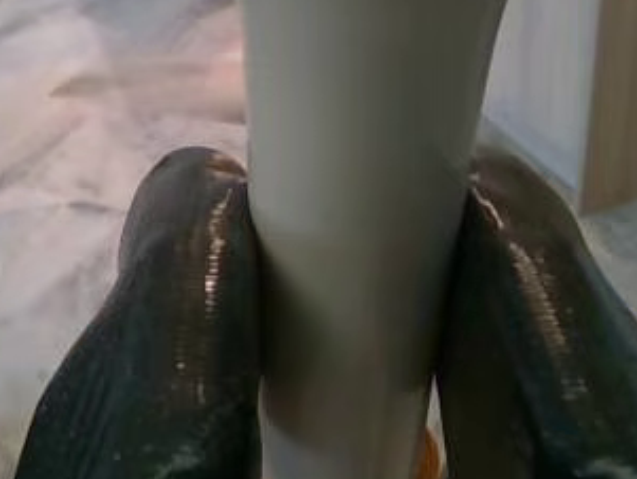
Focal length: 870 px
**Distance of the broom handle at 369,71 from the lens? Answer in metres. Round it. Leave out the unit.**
0.07

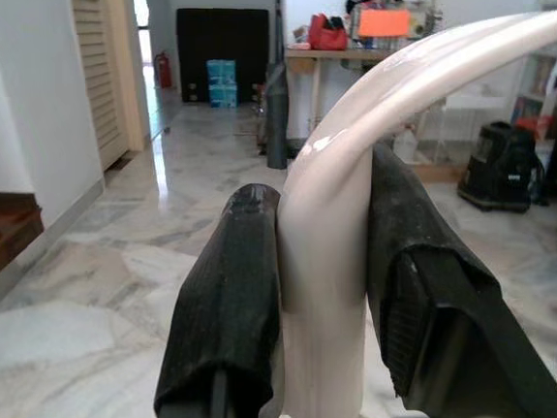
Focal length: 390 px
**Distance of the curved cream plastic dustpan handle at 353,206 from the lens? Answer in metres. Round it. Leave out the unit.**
0.07

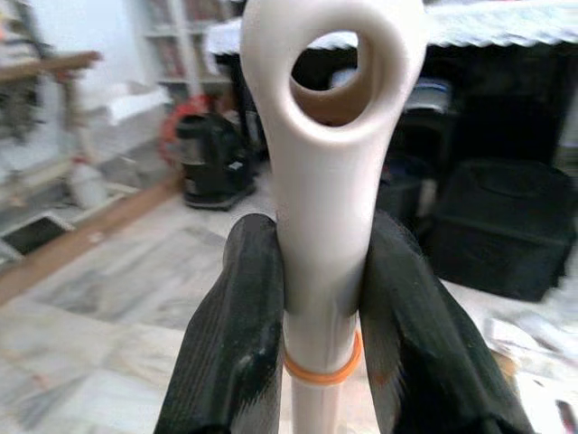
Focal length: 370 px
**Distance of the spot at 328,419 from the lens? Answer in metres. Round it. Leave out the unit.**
0.13

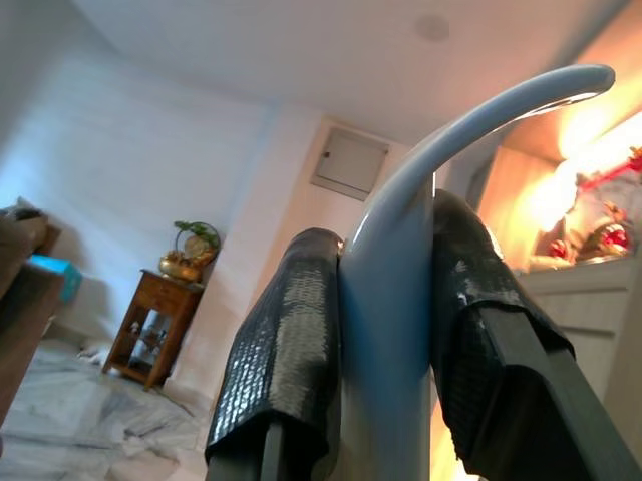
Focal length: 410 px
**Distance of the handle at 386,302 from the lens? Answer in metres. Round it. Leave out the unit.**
0.08

